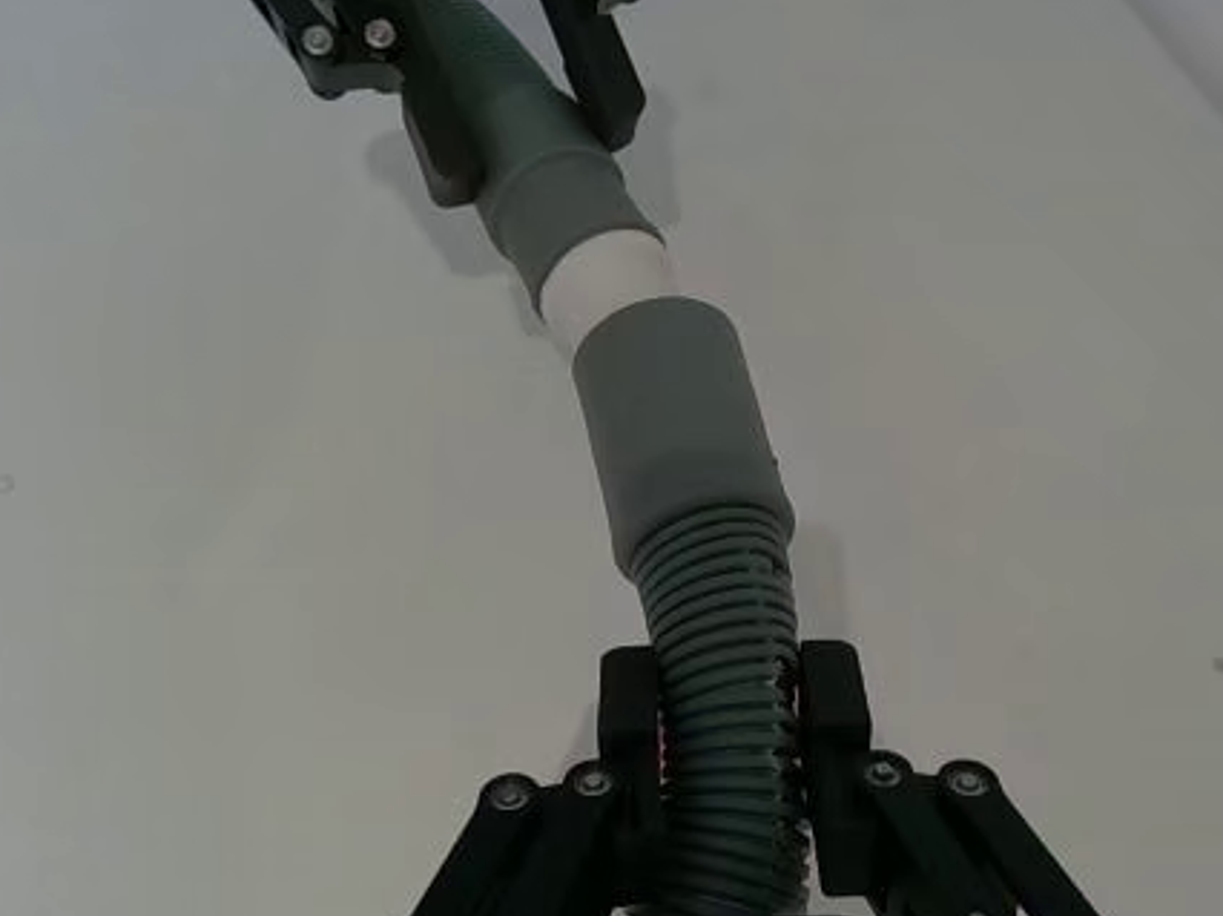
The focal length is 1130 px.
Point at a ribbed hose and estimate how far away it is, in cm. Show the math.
Pixel: (710, 572)
Opposite edges: (664, 717), (792, 707)
Apparent size = √((792 - 664)² + (717 - 707)²) = 128 px
True size ≈ 1.8 cm
Distance = focal length × true size / apparent size = 1130 × 1.8 / 128 = 15.9 cm
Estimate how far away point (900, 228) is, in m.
0.35
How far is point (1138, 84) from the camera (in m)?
0.39
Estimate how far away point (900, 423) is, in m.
0.31
